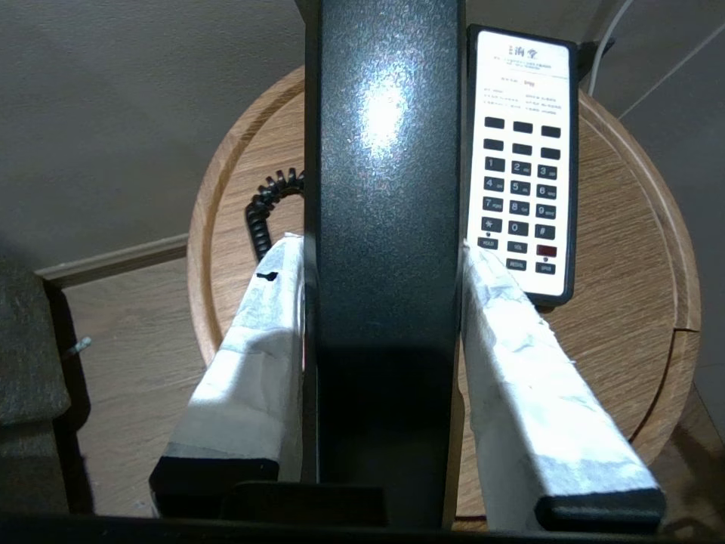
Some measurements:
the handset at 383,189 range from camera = 3.5 inches
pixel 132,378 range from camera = 35.1 inches
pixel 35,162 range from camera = 21.9 inches
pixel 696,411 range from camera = 40.2 inches
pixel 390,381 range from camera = 3.6 inches
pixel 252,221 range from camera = 14.1 inches
